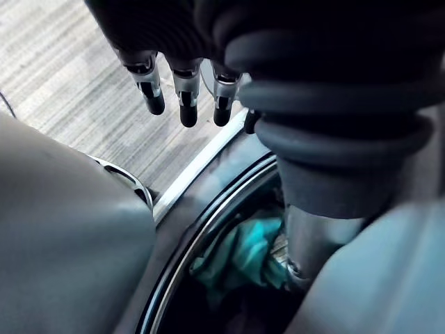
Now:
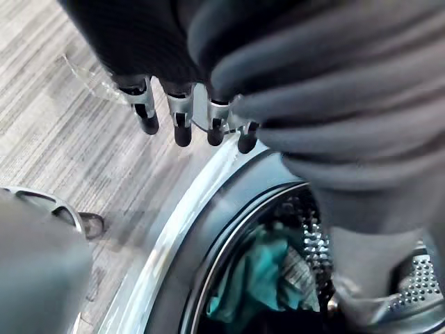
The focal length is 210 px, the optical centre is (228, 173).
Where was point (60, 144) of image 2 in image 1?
[86, 105]
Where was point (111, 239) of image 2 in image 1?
hidden
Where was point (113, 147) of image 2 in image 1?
[134, 117]
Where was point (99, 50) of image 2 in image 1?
on the gripper
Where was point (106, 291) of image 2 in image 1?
hidden
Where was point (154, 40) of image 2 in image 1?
on the gripper
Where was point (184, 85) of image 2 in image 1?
on the gripper
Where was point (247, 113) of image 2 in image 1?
on the gripper
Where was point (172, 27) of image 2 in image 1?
on the gripper
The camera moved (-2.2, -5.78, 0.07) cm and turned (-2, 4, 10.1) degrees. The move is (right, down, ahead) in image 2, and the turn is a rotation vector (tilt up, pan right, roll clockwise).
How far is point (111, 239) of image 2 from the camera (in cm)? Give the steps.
In image 1: hidden, so can't triangulate
Estimated depth: about 55.8 cm
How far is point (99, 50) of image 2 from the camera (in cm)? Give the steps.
In image 1: it moves with the camera, so can't triangulate
Estimated depth: about 7.5 cm
